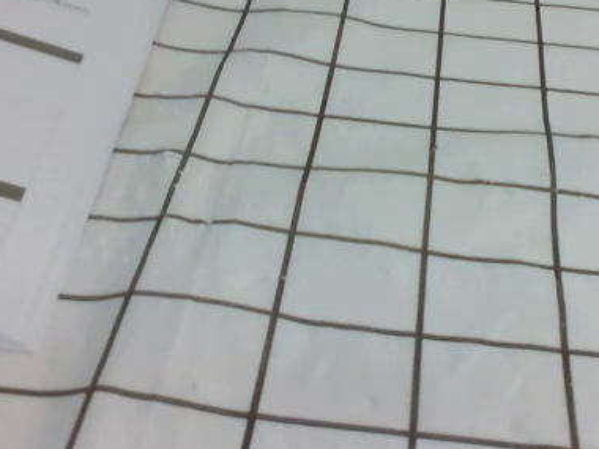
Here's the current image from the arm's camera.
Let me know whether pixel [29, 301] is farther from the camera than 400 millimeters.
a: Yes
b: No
b
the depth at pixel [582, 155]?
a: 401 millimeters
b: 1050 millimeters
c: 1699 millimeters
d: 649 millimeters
a
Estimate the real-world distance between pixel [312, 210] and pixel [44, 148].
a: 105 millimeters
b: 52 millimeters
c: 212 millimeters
a
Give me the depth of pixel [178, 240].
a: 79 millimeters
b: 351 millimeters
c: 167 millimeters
b
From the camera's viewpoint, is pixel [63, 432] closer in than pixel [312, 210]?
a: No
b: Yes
b
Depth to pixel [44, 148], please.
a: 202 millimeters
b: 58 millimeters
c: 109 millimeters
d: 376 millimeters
d
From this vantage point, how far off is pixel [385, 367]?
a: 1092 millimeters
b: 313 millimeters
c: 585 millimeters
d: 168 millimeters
b
